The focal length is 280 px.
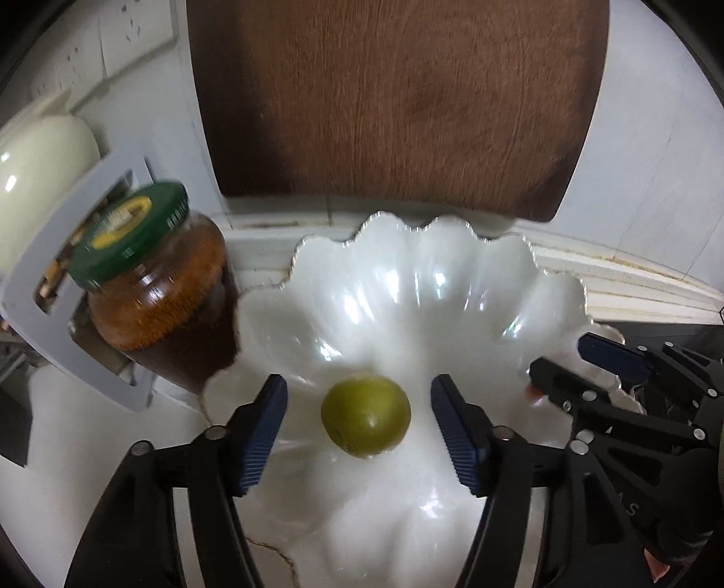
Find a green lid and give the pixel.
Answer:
(130, 234)

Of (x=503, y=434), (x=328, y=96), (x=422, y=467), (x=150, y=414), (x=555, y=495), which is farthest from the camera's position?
(x=150, y=414)

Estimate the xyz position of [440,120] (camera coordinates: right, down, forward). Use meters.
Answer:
(0.049, -0.114, 0.136)

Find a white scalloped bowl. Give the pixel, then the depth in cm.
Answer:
[407, 290], 23.1 cm

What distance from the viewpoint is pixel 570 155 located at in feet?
0.429

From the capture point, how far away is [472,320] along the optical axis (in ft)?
0.747

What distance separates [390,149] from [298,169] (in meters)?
0.064

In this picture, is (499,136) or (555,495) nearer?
(555,495)

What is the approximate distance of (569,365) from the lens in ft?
0.579

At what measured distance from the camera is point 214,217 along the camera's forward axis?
24.6cm

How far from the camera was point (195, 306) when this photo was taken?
0.130m

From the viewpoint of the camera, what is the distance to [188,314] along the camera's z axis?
127 mm

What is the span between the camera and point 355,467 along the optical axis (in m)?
0.161

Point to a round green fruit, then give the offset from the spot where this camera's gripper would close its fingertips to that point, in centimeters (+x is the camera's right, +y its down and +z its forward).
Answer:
(365,415), offset (0.4, 2.3, 0.9)

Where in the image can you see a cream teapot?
[36,163]

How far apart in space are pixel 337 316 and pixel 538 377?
5.69 inches

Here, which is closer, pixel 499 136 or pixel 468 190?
pixel 499 136

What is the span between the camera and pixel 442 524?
0.436ft

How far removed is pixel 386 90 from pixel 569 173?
0.465ft

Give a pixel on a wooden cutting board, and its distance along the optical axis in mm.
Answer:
(398, 100), 130 mm

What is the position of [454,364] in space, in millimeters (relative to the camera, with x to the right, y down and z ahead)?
(75, 45, 208)

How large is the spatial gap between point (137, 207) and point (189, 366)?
0.101 meters
